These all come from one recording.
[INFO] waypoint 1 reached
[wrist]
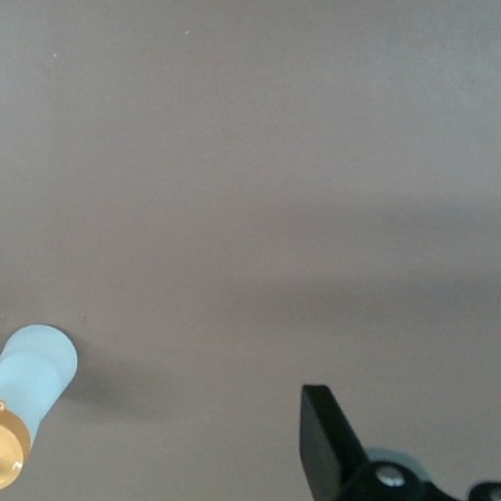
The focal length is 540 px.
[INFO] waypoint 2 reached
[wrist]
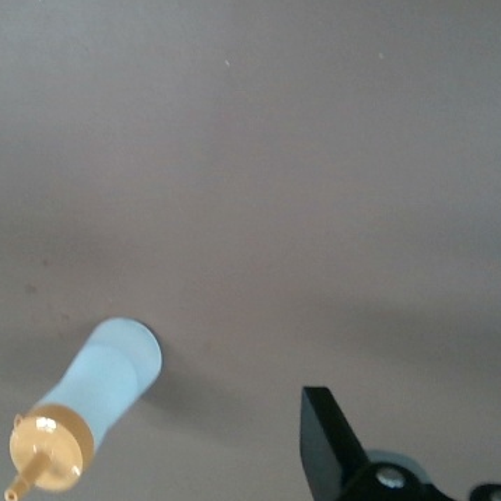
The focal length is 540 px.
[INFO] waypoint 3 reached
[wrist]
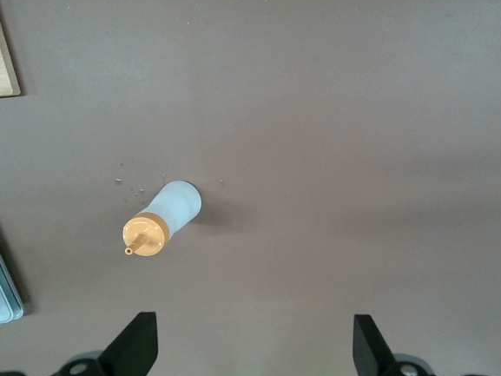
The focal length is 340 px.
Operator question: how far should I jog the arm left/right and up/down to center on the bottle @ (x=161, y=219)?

left: 0.137 m, up: 0.004 m

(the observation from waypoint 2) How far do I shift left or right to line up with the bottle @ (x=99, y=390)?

left: 0.048 m

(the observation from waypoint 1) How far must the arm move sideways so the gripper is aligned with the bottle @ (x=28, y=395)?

left: 0.104 m

